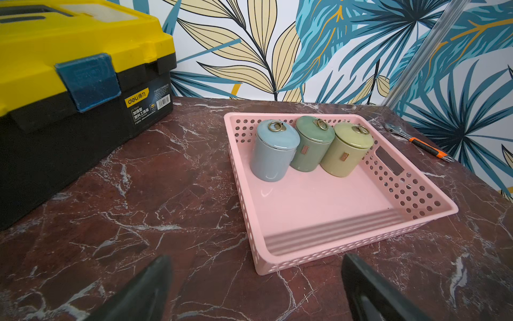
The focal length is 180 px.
Q1. Compared with the spot now at the image centre, does the olive canister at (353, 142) slip out of the picture later or earlier when the camera turns right?
A. later
B. earlier
A1. A

Q2. If an object sitting exactly at the photo's centre swapped places with the olive canister, which way would the olive canister move, right or left?
A. left
B. right
A2. A

